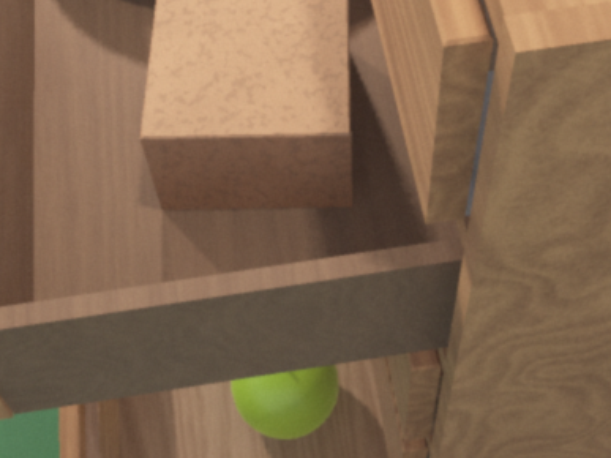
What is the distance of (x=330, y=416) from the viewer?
0.693 m

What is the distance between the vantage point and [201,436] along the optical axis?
0.690 m

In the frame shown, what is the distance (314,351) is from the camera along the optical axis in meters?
0.386

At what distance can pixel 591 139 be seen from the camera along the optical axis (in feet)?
0.843

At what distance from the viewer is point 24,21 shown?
46.9cm

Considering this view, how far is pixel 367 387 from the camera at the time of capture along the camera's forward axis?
0.702 m

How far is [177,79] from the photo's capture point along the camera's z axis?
15.84 inches
